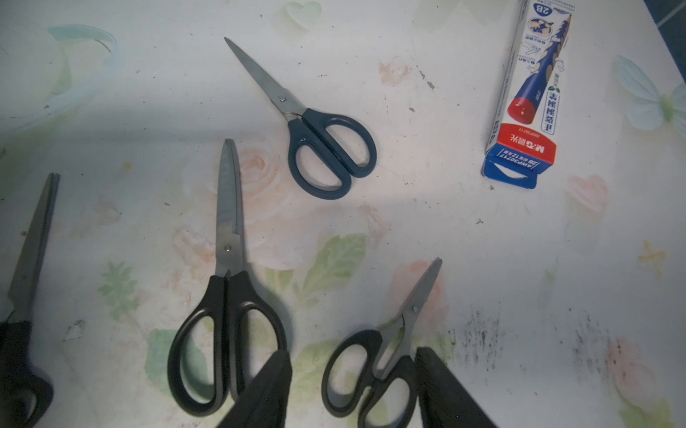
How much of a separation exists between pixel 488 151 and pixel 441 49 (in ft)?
0.353

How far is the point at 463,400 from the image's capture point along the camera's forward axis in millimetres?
65

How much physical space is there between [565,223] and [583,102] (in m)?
0.124

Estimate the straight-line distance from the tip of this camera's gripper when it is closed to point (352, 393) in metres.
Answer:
0.078

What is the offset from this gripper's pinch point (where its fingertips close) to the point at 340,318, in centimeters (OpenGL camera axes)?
(-0.3, -1.2, -6.8)

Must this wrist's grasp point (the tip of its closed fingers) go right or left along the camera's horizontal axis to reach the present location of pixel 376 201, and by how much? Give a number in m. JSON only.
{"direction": "right", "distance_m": 0.024}

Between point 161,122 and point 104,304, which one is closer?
point 104,304

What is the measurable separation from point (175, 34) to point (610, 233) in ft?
1.319

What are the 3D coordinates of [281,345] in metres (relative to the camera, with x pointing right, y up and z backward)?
(-0.039, -0.074, -0.150)

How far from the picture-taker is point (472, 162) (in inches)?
7.95

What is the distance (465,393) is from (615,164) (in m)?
0.270

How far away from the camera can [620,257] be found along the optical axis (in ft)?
0.627

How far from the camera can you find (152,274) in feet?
0.528

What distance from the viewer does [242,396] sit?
0.226ft

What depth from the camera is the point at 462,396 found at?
67mm

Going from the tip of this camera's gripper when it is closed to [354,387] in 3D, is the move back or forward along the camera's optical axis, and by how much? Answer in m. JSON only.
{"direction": "forward", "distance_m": 0.058}

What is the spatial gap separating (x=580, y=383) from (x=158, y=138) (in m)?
0.348

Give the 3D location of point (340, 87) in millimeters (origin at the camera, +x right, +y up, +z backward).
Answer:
(-3, 108, -211)

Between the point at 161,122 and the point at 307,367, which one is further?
the point at 161,122

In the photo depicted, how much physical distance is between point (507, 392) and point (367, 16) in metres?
0.313

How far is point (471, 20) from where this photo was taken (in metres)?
0.244

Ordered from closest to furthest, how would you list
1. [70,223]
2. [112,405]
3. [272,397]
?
[272,397]
[112,405]
[70,223]

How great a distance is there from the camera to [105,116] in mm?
187

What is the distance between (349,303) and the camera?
0.166 metres

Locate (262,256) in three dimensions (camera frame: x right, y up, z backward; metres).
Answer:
(-0.058, -0.025, -0.169)

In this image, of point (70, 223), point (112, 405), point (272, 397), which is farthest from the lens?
point (70, 223)

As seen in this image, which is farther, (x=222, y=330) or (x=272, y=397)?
(x=222, y=330)
